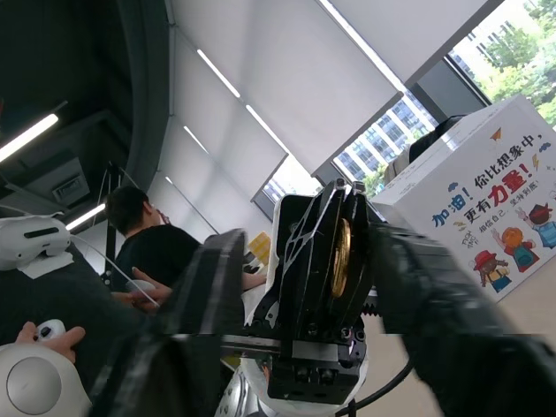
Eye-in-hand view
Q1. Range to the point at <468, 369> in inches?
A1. 2.5

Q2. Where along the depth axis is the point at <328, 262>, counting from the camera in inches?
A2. 4.1

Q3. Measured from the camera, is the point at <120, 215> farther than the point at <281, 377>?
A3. yes

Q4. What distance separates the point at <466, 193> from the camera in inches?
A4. 12.1

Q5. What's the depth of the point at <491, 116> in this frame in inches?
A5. 12.4

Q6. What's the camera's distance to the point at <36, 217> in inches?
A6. 16.6

